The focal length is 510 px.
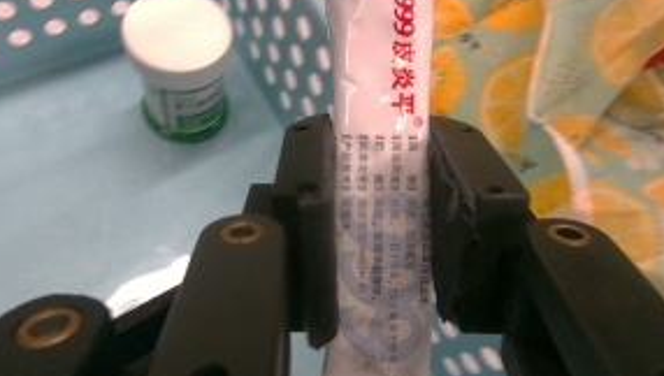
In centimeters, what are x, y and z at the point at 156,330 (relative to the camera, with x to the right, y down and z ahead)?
(-2.6, 2.1, 7.5)

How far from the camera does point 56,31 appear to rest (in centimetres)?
22.8

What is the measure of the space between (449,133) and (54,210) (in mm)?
181

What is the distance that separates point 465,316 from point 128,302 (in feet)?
0.52

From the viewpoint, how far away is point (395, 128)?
3.78 inches

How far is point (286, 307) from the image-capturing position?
7.0 cm

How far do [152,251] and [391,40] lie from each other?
0.16m

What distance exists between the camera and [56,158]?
0.732 ft

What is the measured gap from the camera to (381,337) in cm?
9.6

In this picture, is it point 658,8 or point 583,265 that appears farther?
point 658,8

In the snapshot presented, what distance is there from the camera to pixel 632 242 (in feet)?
0.67

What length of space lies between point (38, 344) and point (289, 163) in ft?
0.16

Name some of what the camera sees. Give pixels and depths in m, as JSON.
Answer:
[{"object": "tube", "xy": [379, 196], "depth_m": 0.098}, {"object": "green-and-white pot", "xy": [179, 63], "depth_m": 0.190}]

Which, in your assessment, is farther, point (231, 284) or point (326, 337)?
point (326, 337)

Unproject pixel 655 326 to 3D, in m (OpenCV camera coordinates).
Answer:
(0.040, 0.017, 0.060)

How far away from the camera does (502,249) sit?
0.269ft

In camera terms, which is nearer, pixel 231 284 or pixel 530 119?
pixel 231 284

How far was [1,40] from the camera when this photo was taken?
21.8 centimetres
